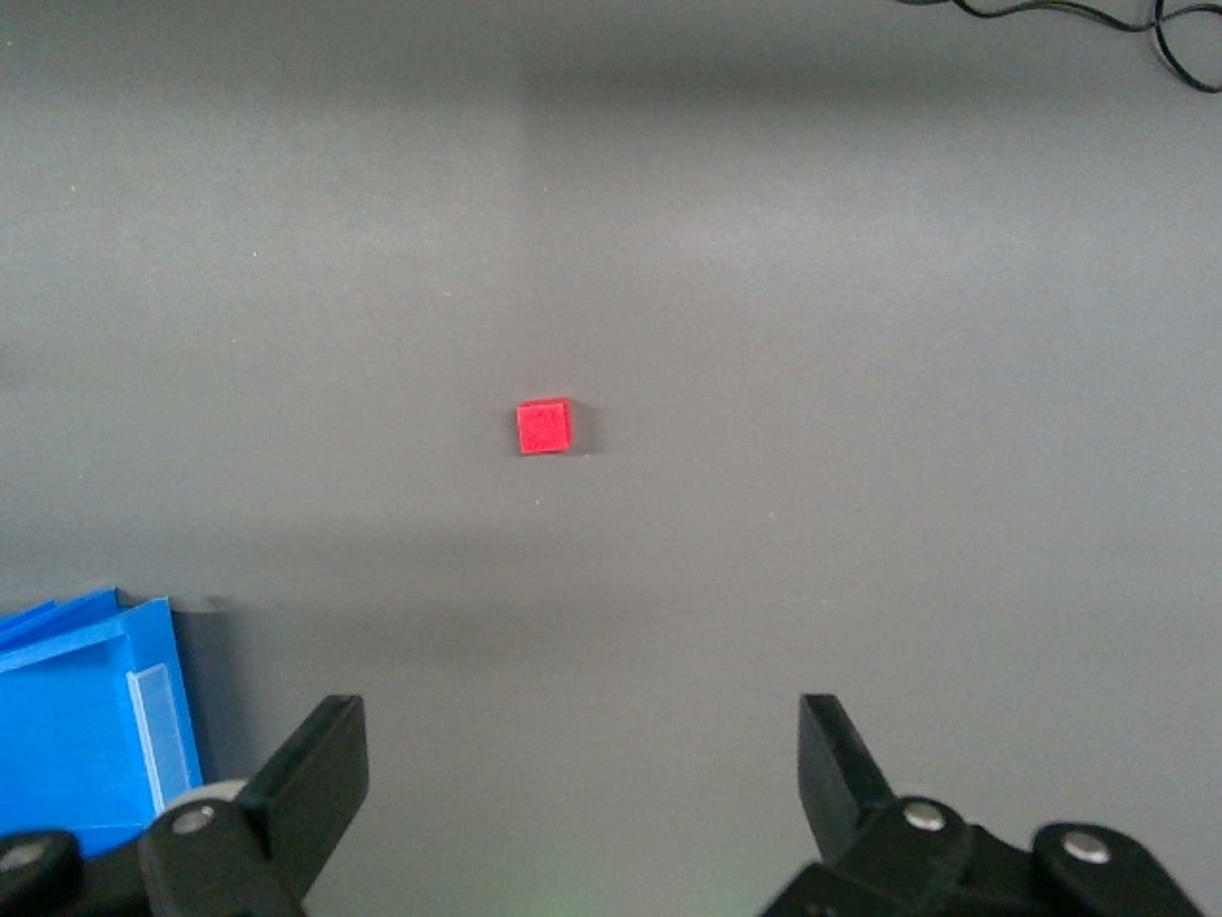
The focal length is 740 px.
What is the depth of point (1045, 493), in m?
0.59
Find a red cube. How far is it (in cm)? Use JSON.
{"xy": [545, 425], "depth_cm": 55.7}
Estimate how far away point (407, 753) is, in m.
0.65
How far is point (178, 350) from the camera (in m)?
0.59
